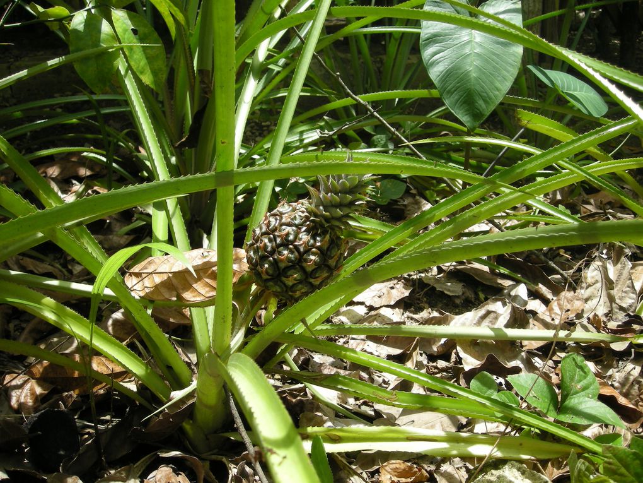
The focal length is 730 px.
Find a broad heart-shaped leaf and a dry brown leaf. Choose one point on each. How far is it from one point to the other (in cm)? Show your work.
Broad heart-shaped leaf: at (139, 53), depth ~ 98.0 cm
Dry brown leaf: at (180, 278), depth ~ 97.5 cm
Gap in the image plane ~ 30.8 cm
Depth gap = 98.0 - 97.5 = 0.5 cm
Distance = sqrt(gap in the image plane**2 + depth gap**2) = sqrt(30.8**2 + 0.5**2) = 30.8 cm
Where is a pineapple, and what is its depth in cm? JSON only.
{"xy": [304, 238], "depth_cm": 91.0}
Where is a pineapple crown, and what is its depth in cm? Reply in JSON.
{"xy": [340, 195], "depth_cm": 91.2}
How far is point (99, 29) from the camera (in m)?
0.931
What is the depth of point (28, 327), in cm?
108.6
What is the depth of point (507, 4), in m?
1.205
